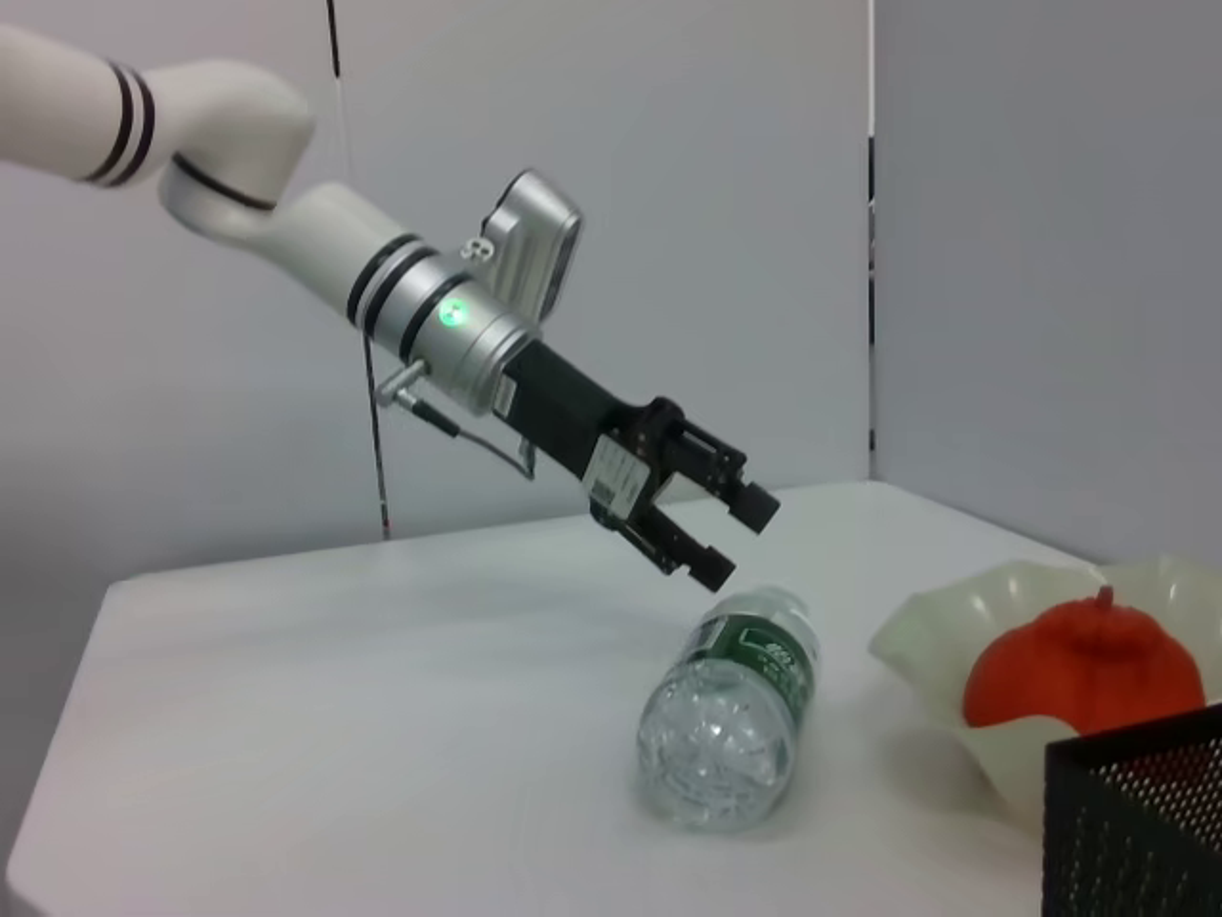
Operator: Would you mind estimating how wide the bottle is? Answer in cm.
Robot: 5.9 cm
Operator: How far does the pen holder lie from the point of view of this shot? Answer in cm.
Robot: 24.0 cm
